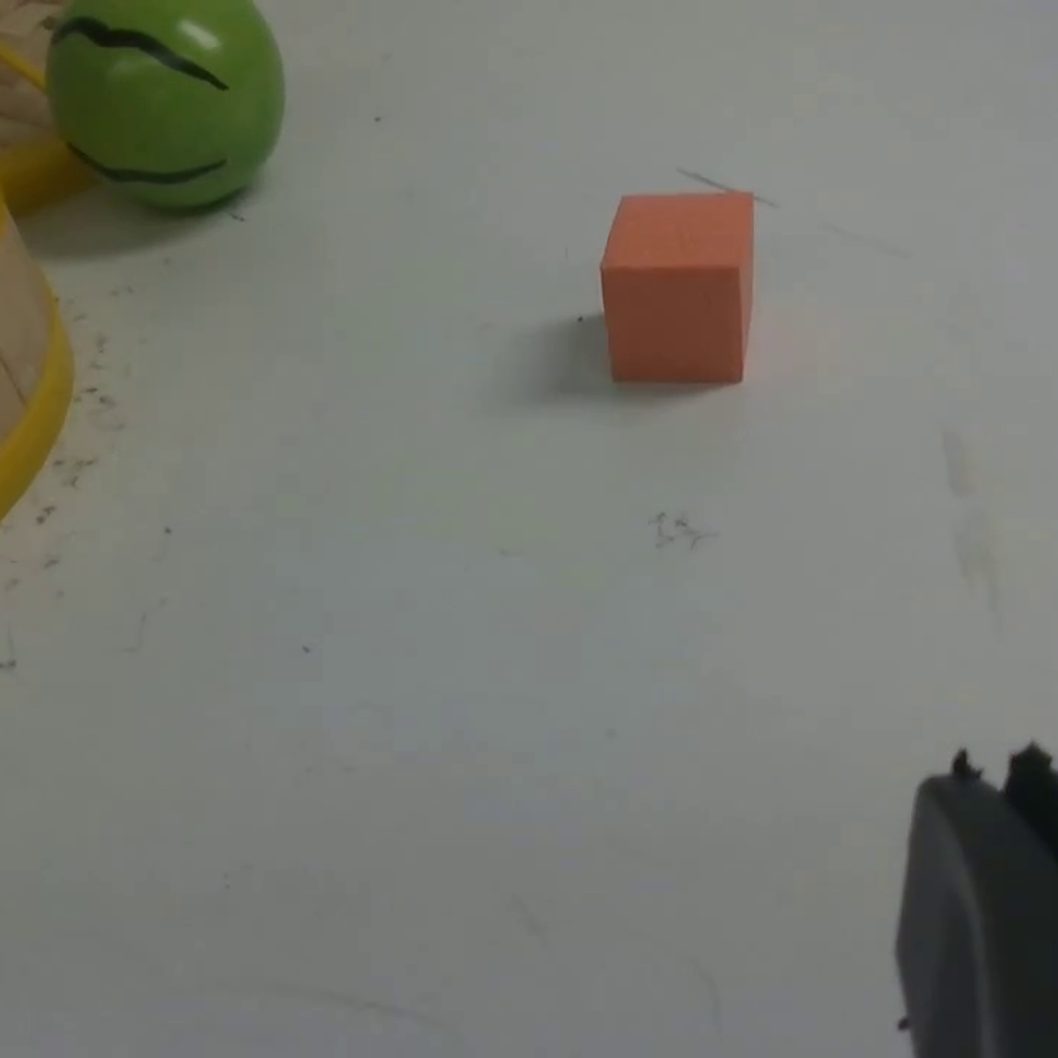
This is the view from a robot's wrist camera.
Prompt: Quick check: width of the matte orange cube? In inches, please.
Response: Something like 1.4 inches.

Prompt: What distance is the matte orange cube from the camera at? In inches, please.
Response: The matte orange cube sits about 12.8 inches away.

